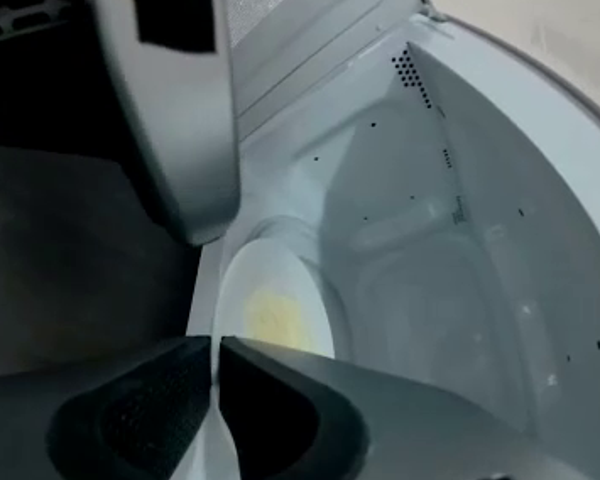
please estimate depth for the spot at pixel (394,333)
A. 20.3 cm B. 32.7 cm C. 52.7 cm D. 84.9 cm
B. 32.7 cm
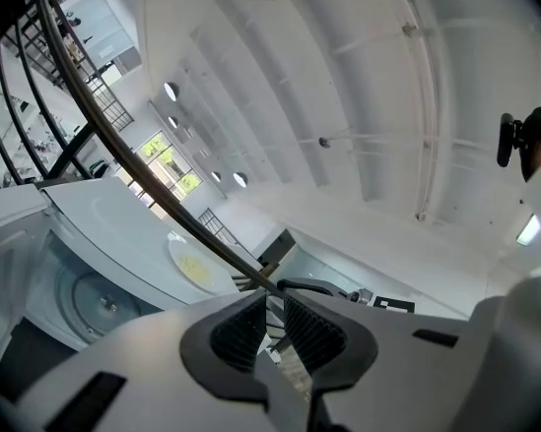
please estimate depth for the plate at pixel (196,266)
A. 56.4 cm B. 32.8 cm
B. 32.8 cm
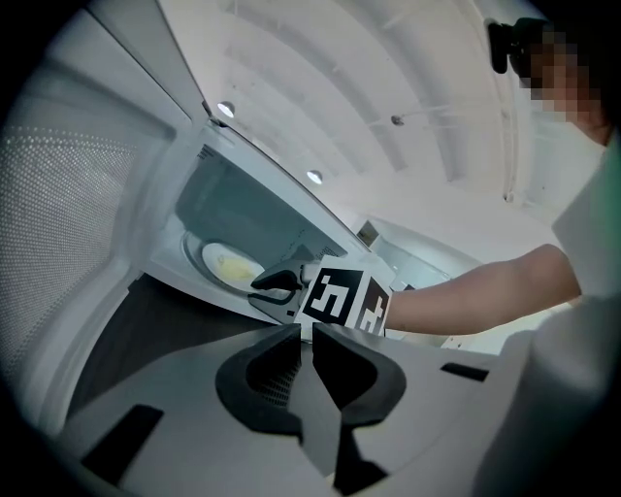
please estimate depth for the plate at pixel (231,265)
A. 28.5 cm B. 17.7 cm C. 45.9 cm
A. 28.5 cm
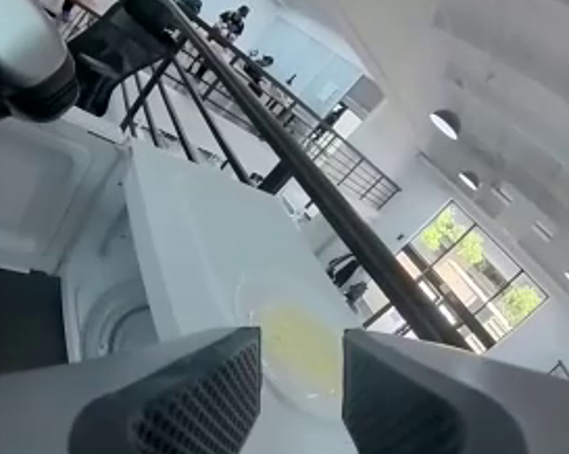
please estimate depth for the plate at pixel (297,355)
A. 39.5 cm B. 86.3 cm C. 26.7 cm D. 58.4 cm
C. 26.7 cm
